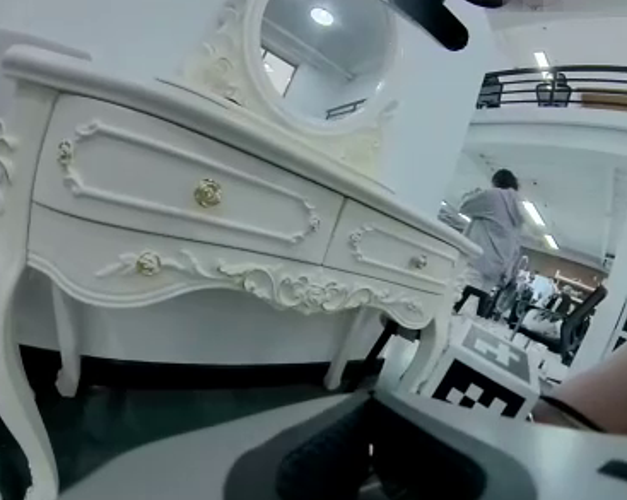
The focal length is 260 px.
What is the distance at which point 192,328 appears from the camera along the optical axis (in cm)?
77.9

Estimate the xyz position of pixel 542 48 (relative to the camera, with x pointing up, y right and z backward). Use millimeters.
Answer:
(3360, 3447, -2508)

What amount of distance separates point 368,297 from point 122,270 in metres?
0.392

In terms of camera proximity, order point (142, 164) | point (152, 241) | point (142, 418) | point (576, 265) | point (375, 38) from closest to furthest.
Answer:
point (142, 164), point (152, 241), point (142, 418), point (375, 38), point (576, 265)

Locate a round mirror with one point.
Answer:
(318, 24)

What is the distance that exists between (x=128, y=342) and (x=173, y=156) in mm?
701

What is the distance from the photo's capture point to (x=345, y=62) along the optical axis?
0.764 meters

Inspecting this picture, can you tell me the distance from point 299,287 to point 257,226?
12.3 cm

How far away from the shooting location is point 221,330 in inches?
32.53

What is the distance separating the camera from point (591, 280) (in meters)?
3.573

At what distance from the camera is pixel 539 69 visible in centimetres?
222.7

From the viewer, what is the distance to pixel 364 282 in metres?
0.469

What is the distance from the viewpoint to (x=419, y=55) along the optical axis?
2.707 ft

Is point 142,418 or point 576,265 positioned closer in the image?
point 142,418

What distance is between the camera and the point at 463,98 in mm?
1021

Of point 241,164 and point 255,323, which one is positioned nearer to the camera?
point 241,164

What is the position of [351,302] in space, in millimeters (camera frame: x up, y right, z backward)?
(-99, 68, -469)

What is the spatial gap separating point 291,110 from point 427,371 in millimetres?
859
